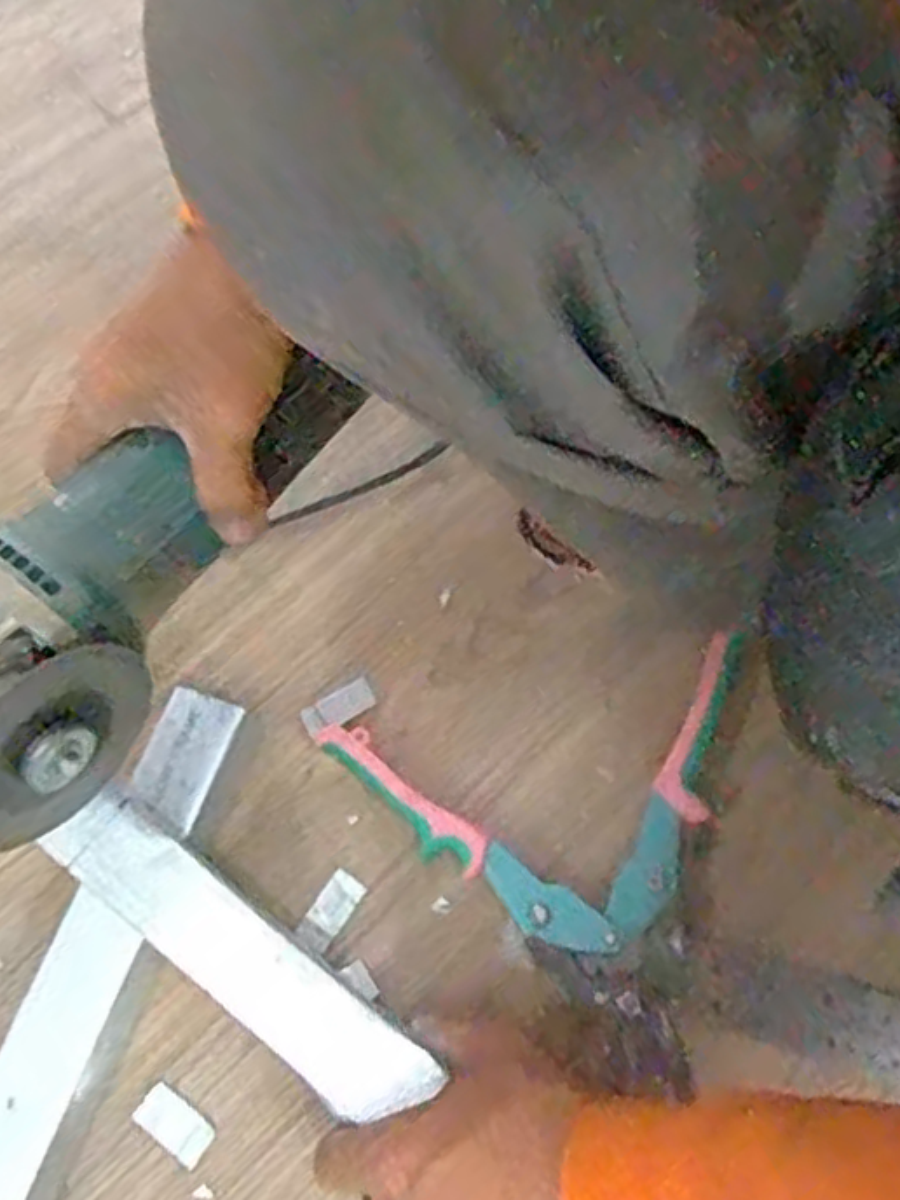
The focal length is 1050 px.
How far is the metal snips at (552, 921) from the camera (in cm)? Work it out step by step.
Edges: (695, 688), (692, 1090)
True size ≈ 19.4 cm
Apparent size = √((695 - 692)² + (1090 - 688)²) = 402 px
Depth = focal length × true size / apparent size = 1050 × 19.4 / 402 = 50.7 cm
